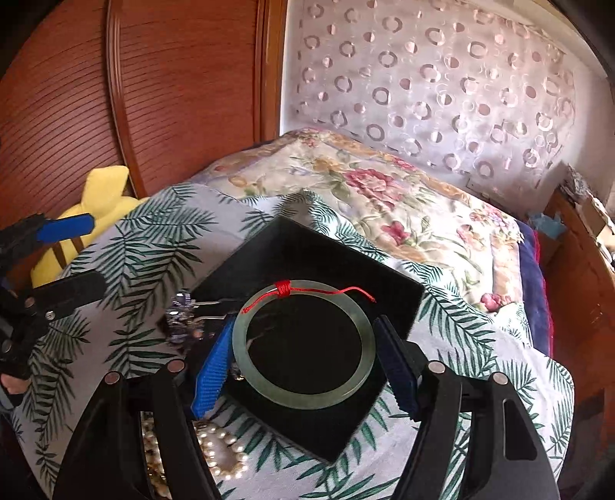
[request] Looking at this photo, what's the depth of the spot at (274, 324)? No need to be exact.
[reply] ~119 mm
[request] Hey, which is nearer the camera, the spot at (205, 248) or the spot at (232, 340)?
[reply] The spot at (232, 340)
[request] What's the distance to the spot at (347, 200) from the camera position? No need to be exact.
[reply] ~797 mm
